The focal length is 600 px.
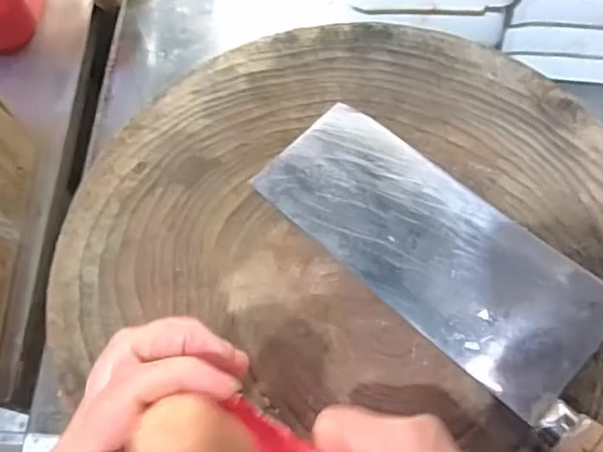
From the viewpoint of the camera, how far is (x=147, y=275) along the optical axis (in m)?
0.403

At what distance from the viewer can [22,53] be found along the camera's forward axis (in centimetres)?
60.5

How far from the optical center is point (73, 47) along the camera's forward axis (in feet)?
1.990

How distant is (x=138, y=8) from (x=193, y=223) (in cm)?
33.0

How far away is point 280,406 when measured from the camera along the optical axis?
0.365m

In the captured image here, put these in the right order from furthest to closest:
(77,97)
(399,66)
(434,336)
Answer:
(77,97), (399,66), (434,336)

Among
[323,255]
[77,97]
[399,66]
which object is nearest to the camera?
[323,255]

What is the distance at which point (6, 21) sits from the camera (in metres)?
0.597

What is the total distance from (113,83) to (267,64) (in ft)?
0.701

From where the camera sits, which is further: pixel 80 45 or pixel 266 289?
pixel 80 45

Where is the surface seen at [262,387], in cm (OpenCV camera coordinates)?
(-2.5, 10.1, 37.1)

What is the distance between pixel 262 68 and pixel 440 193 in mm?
168

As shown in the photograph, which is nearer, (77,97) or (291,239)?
(291,239)

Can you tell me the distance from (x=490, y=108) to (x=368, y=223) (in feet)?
0.422

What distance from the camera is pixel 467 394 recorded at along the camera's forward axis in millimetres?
364

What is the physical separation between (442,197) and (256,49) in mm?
187

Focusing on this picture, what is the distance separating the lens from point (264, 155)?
1.432ft

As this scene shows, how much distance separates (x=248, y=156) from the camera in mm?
437

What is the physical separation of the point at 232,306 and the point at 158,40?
13.96 inches

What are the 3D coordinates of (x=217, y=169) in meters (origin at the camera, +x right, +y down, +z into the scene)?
(-0.060, -0.040, 0.434)

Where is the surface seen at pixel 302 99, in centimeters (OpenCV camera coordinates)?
(0.0, -9.4, 45.7)

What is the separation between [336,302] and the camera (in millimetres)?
392

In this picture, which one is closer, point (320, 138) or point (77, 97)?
point (320, 138)
